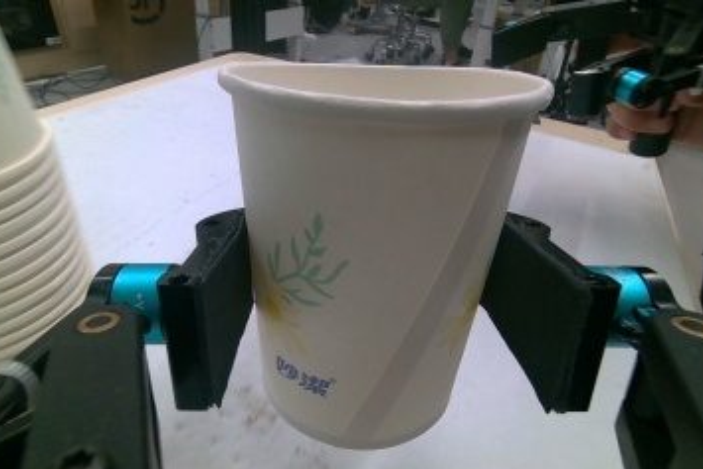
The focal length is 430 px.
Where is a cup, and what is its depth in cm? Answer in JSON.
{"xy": [383, 147], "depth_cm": 6.5}
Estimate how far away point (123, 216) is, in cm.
27.0
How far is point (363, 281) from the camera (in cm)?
7.8
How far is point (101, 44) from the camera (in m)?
2.344
